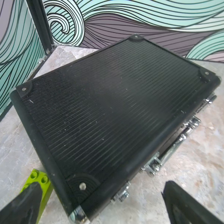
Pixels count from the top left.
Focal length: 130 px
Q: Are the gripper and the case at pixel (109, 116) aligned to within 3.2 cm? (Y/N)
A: Y.
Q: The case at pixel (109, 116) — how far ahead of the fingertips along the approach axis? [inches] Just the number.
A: 3.3
